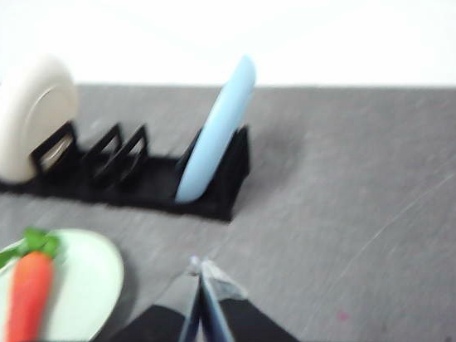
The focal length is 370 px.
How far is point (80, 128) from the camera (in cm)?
75.7
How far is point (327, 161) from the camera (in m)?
0.562
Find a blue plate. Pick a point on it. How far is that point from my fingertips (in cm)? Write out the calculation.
Where the fingertips would meet: pixel (201, 270), depth ≈ 13.4 cm
Blue plate: pixel (215, 128), depth ≈ 38.4 cm
Ahead = object depth - fingertip depth = 38.4 - 13.4 = 25.0 cm
Right of the fingertips ≈ 1.5 cm
Down from the fingertips ≈ -9.8 cm
Straight-line distance = sqrt(ahead^2 + right^2 + down^2) = sqrt(25.0^2 + 1.5^2 + (-9.8)^2) = 26.9 cm
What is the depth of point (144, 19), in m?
0.791
